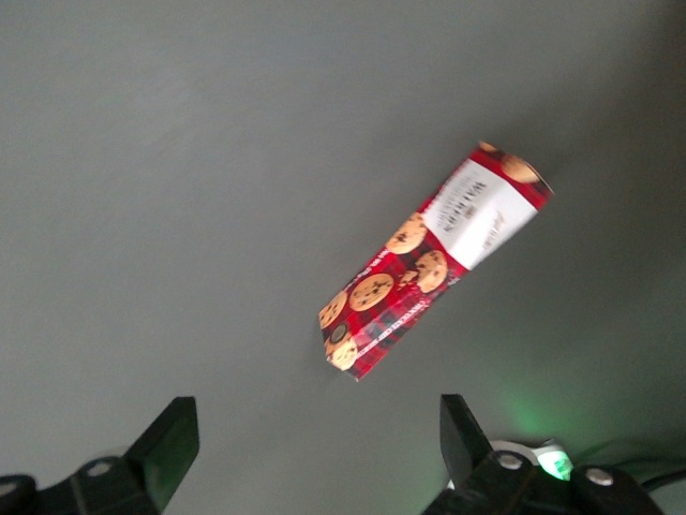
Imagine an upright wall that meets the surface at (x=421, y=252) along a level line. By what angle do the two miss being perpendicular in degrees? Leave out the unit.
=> 80
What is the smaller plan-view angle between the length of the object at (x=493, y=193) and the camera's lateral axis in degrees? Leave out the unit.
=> 49
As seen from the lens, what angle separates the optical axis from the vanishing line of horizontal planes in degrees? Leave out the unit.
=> 68
